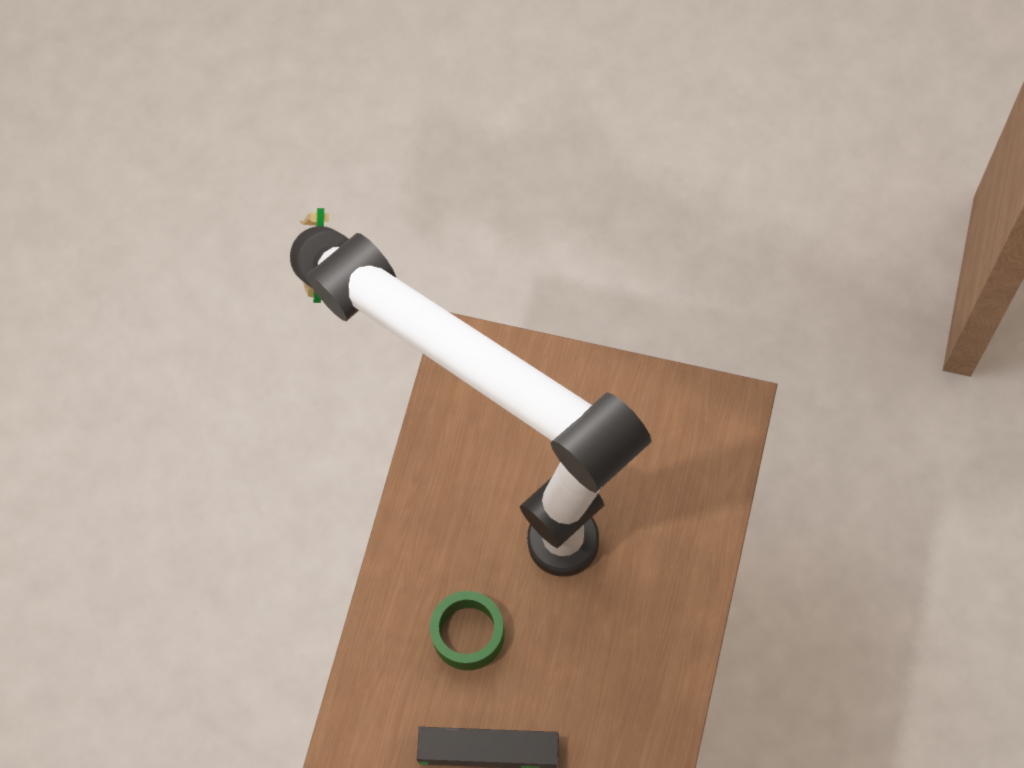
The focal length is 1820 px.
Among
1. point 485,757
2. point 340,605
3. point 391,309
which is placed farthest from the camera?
point 340,605

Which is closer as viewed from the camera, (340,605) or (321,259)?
(321,259)

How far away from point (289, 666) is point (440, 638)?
860 millimetres

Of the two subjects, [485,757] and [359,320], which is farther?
[359,320]

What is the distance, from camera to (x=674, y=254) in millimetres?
3543

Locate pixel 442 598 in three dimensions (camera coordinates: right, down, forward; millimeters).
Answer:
(-97, 301, 2555)

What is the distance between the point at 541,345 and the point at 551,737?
58.6 cm

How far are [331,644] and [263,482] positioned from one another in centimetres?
33.8

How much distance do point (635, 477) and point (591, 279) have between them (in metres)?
0.980

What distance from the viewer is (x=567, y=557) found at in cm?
253.4

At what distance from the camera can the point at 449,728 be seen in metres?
2.450

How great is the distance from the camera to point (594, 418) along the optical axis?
2.005 meters

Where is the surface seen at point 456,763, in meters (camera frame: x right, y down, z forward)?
(-0.075, 0.510, 2.450)

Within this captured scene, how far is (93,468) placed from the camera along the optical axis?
134.87 inches

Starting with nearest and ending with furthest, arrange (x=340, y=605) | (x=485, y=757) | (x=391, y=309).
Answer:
(x=391, y=309) → (x=485, y=757) → (x=340, y=605)

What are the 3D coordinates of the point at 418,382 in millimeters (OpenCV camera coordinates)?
(-137, -2, 2675)

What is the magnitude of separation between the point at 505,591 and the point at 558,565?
87 mm

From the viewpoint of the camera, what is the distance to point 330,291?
7.367 feet

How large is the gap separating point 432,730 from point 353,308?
0.595m

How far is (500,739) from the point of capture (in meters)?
2.442

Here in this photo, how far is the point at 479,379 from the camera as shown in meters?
2.112

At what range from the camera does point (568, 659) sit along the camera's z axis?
8.258ft

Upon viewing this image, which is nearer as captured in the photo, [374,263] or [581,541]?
[374,263]
